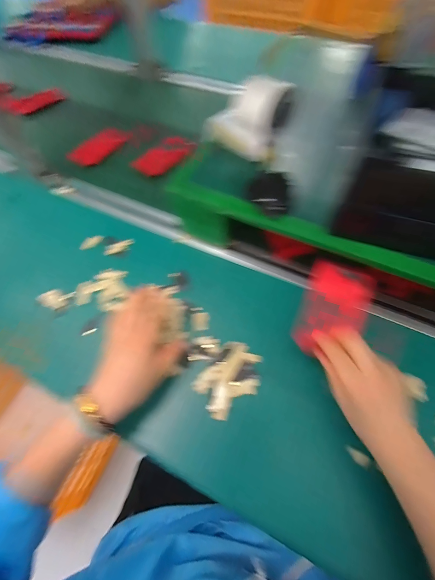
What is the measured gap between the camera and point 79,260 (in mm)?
1244

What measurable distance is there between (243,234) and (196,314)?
15.7cm

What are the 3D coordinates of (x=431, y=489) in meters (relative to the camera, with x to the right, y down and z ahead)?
(0.199, 0.185, 0.251)

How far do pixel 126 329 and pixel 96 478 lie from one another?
0.871 meters

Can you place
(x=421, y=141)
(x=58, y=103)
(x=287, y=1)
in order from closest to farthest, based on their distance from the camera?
(x=421, y=141) < (x=58, y=103) < (x=287, y=1)

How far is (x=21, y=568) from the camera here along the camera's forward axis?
10.33 inches

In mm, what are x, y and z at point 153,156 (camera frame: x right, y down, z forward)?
(-133, -277, 562)

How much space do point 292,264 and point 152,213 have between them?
0.377m

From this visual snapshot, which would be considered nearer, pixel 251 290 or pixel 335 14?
pixel 251 290

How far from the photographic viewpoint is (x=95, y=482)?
0.910 metres

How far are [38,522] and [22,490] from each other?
4.0 cm

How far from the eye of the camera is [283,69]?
1.829 ft

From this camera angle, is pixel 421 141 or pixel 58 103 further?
pixel 58 103

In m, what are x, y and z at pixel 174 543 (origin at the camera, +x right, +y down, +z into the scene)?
(-0.049, 0.290, 0.309)

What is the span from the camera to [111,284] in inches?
17.39

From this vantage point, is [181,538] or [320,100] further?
[320,100]

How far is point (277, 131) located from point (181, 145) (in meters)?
0.317

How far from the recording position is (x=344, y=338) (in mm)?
300

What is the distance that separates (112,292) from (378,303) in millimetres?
477

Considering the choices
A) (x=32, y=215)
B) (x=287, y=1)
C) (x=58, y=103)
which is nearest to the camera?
(x=58, y=103)

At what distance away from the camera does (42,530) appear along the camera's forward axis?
0.289m

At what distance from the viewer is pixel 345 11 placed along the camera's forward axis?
4.043 ft

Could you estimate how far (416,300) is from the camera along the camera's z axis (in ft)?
1.530
